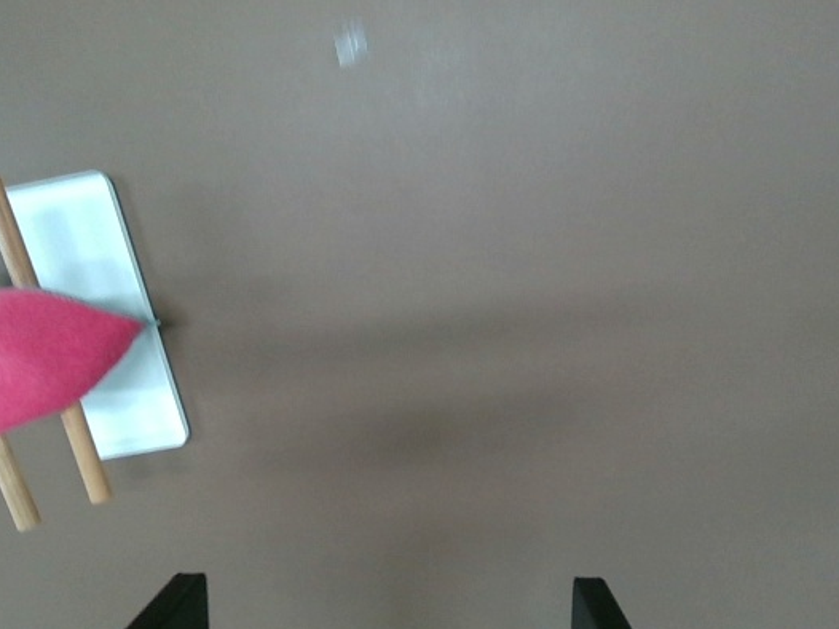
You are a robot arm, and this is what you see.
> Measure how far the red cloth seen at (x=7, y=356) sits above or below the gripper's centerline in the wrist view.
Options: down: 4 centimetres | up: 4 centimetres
up: 4 centimetres
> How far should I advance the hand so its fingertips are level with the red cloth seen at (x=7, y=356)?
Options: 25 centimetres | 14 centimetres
25 centimetres
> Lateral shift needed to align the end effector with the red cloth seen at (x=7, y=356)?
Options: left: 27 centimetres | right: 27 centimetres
left: 27 centimetres
